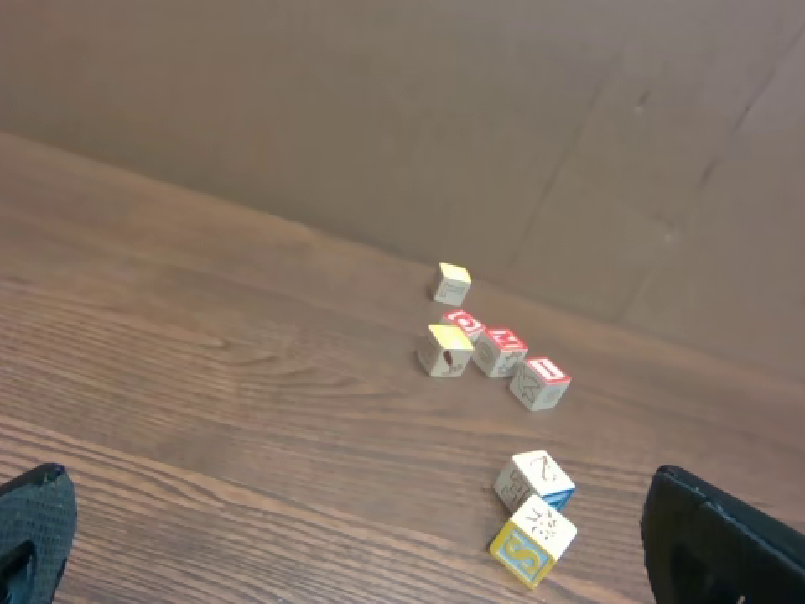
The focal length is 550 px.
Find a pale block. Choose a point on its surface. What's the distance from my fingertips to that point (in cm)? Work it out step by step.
Where the fingertips would meet: pixel (345, 496), depth ≈ 9.5 cm
Pale block: pixel (534, 475), depth ≈ 32.5 cm
Forward = object depth − fingertip depth = 32.5 − 9.5 = 23.0 cm
Right of the fingertips ≈ 11.0 cm
Down from the fingertips ≈ 6.9 cm
Distance = √(forward² + right² + down²) = √(23.0² + 11.0² + 6.9²) = 26.4 cm
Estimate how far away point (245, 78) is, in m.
0.567
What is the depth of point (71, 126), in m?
0.622
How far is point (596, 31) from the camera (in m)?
0.503
